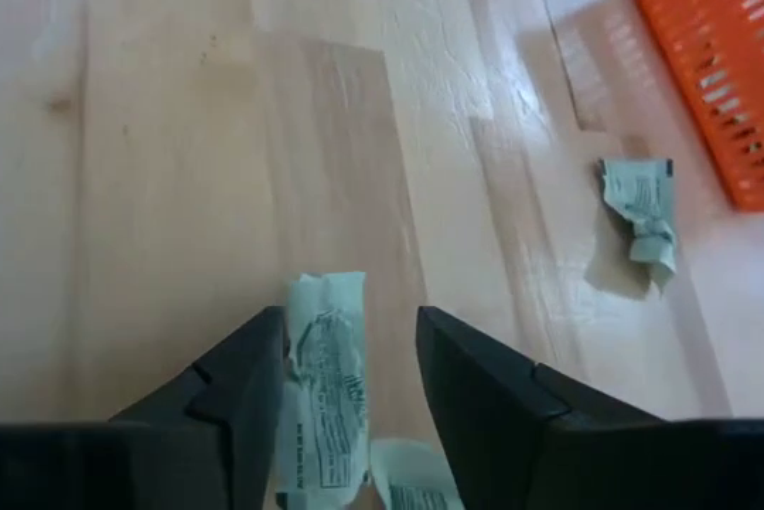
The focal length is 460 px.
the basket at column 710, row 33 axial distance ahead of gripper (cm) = 12.6
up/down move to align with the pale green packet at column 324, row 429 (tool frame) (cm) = 2.0 down
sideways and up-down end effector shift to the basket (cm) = 16.2 to the right; 7.5 up
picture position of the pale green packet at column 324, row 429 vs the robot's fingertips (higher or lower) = lower
